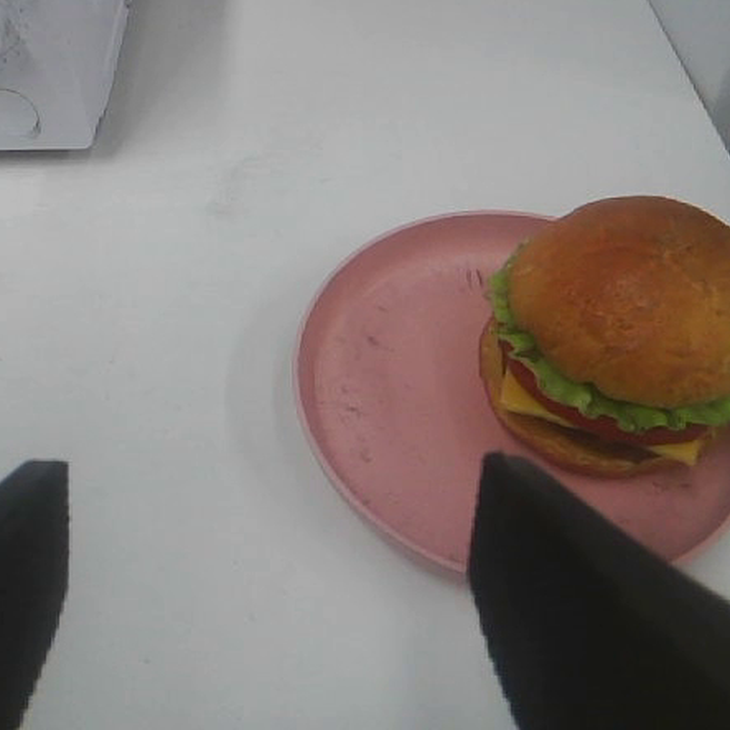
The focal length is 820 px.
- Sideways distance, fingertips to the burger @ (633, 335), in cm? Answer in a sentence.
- The horizontal offset in the image from the tool tip to the burger @ (633, 335) is 13.9 centimeters to the right.
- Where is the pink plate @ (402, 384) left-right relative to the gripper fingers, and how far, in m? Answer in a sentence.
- The side-to-side move that centers the gripper on the pink plate @ (402, 384) is 0.071 meters to the right.
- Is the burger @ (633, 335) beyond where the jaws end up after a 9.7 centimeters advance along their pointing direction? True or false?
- true
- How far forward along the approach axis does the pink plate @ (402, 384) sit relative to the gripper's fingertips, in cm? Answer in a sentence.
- The along-axis distance from the fingertips to the pink plate @ (402, 384) works out to 26.3 centimeters.
